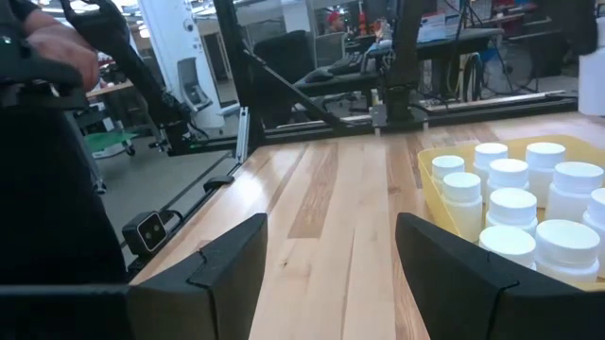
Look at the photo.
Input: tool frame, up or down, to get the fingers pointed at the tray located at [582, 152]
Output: Down
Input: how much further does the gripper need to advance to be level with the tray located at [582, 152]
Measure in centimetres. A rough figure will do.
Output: 25 centimetres
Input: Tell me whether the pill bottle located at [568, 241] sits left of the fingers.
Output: No
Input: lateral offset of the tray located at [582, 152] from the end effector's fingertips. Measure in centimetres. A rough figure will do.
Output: 32 centimetres right
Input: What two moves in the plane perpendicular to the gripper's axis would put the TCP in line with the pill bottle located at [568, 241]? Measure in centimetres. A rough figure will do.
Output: 18 centimetres right; 7 centimetres down
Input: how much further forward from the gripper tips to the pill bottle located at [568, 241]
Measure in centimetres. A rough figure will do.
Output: 9 centimetres
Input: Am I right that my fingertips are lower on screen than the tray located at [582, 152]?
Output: Yes
